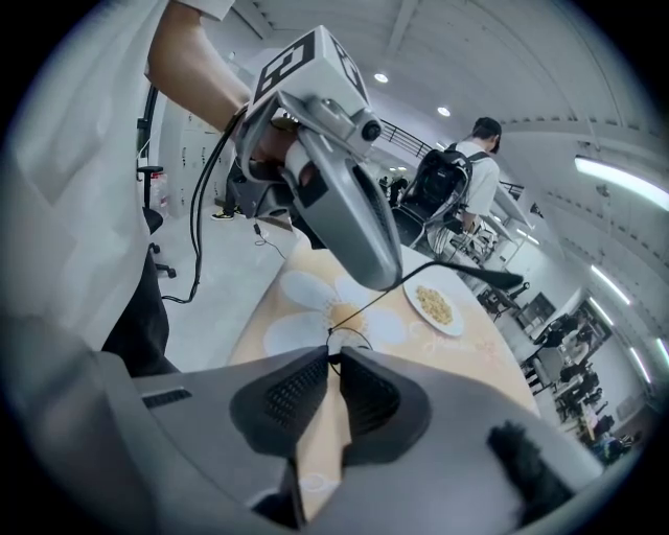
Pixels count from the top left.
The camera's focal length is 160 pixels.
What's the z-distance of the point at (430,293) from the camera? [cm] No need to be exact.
30
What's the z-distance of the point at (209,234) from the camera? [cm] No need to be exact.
128
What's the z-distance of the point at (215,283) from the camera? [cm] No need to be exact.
95
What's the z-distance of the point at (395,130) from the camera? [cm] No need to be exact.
455
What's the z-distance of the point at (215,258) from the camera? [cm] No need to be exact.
111
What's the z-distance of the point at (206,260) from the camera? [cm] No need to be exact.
105
